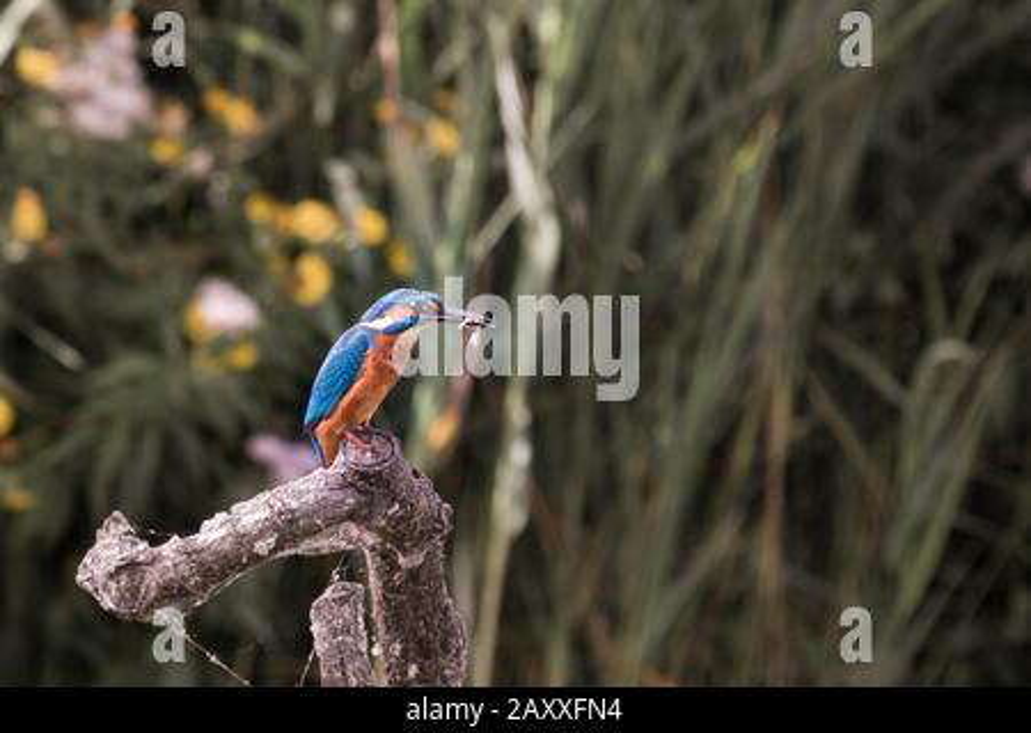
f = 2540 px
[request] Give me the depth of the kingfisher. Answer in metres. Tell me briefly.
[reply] 1.57 meters from the camera.
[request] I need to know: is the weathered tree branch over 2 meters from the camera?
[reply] No.
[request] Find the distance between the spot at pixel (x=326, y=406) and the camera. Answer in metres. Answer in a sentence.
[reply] Its depth is about 1.59 meters.
